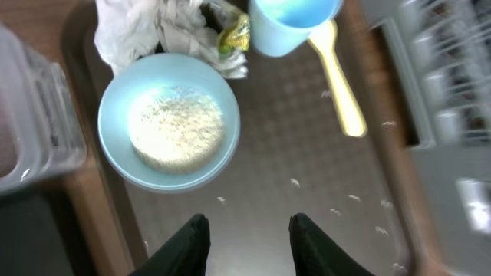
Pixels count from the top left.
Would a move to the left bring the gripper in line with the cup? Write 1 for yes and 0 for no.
0
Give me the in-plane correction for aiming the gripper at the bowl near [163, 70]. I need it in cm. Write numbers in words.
left: eight centimetres, up: three centimetres
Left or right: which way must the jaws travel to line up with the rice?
left
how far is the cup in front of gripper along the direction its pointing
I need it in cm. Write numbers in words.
seventeen centimetres
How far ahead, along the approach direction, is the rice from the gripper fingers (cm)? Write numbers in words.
sixteen centimetres
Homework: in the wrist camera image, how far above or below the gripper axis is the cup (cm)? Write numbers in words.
up: seven centimetres
